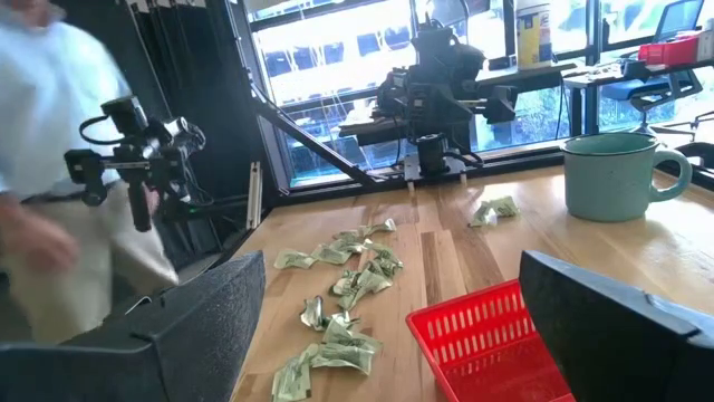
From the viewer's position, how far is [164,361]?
0.201 feet

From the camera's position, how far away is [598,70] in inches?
113.88

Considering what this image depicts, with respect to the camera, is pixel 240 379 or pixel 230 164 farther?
pixel 230 164

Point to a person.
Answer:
(56,168)

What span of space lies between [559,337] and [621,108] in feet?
12.081

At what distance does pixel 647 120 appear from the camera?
296.1 centimetres

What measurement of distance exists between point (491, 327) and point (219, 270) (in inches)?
10.98

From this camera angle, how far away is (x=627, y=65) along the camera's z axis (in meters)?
2.470

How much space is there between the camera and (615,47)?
3.213 meters

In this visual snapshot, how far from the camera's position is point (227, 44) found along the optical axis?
723 mm

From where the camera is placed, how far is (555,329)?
0.297ft

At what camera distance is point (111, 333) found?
6.1cm

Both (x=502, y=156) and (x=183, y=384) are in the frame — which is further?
(x=502, y=156)

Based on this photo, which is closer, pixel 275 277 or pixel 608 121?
pixel 275 277

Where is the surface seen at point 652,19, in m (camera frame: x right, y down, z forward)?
(2.371, -1.504, 2.968)

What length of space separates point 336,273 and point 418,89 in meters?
0.299

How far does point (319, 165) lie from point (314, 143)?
101 millimetres

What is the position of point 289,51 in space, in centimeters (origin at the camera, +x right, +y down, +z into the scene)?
(-54.3, -108.9, 262.9)
